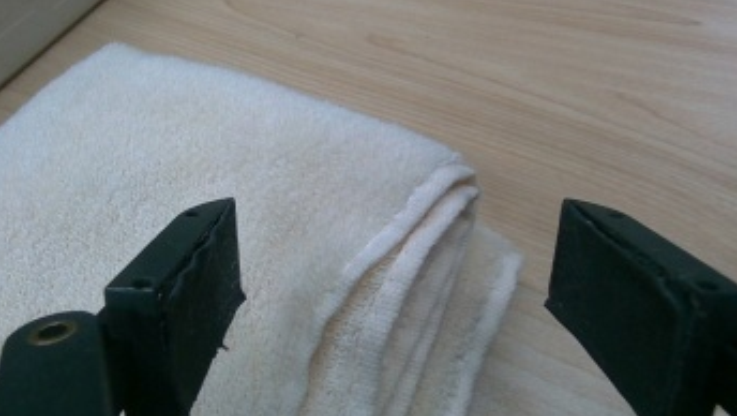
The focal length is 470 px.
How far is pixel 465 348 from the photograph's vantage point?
125 millimetres

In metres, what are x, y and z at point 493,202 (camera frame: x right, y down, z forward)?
(0.046, -0.002, 0.174)

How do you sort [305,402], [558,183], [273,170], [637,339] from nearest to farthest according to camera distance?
[637,339], [305,402], [273,170], [558,183]

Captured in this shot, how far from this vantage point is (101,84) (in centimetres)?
14.3

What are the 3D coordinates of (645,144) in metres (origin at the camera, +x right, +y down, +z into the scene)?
(0.107, -0.024, 0.181)

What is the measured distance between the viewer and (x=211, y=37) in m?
0.239

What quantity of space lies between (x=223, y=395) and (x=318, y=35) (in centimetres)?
18.1

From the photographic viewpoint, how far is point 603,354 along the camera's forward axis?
0.273 feet

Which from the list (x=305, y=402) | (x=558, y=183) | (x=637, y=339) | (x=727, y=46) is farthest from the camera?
(x=727, y=46)

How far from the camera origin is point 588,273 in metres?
0.086

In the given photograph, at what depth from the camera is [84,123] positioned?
134mm

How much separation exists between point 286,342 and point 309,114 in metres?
0.062

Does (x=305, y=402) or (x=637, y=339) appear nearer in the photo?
(x=637, y=339)

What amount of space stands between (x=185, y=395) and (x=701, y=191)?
18.0 cm

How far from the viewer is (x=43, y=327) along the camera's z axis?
0.203ft

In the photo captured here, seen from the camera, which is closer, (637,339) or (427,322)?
(637,339)

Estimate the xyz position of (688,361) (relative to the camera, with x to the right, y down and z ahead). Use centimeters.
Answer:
(4.5, 2.1, 6.6)

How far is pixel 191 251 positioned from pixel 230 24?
20.4cm

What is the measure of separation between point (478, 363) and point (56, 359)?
0.100 m

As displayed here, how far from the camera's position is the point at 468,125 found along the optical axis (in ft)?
0.636

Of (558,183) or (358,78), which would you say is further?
(358,78)

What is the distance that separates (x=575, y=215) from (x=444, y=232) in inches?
1.22

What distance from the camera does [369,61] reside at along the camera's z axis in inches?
8.63
